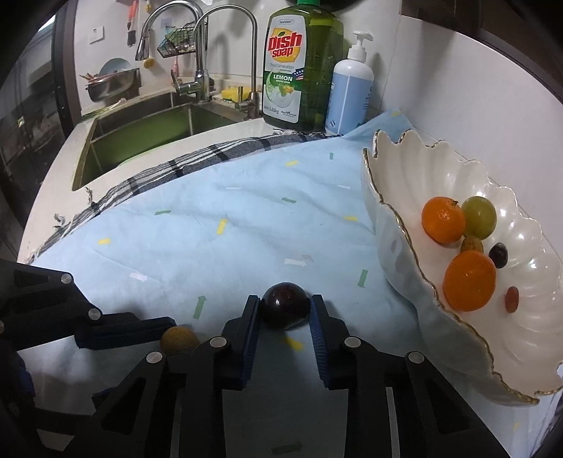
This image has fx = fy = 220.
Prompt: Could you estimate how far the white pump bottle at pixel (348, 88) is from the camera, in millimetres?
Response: Approx. 234 millimetres.

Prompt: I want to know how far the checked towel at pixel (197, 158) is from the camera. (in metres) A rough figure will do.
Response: Approx. 0.23 metres.

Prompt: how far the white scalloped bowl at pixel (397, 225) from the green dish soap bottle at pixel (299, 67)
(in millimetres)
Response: Approx. 281 millimetres.

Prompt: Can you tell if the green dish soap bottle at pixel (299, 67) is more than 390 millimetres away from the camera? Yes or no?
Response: No.

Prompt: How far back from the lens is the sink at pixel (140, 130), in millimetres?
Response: Approx. 466 millimetres.

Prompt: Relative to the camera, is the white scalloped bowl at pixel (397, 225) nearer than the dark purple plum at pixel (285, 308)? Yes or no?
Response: Yes.

